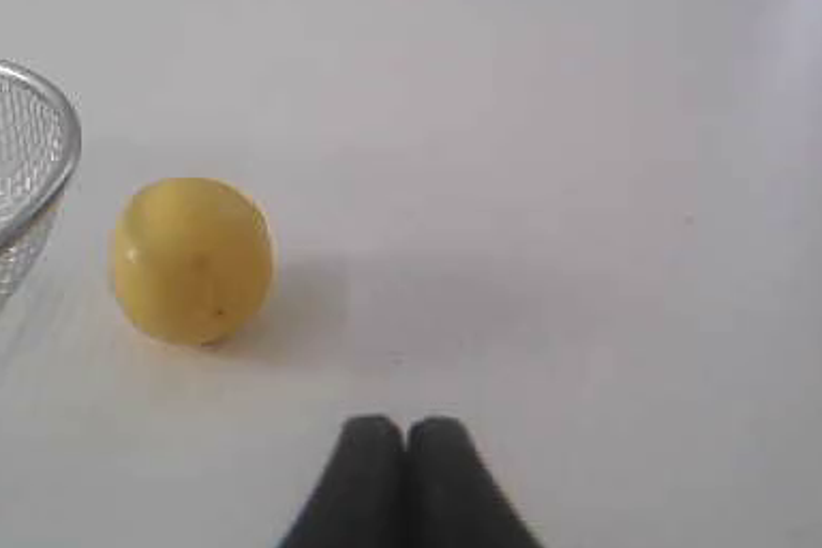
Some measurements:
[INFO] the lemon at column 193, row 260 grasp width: 5.5 centimeters
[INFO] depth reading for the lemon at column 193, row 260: 34.4 centimeters
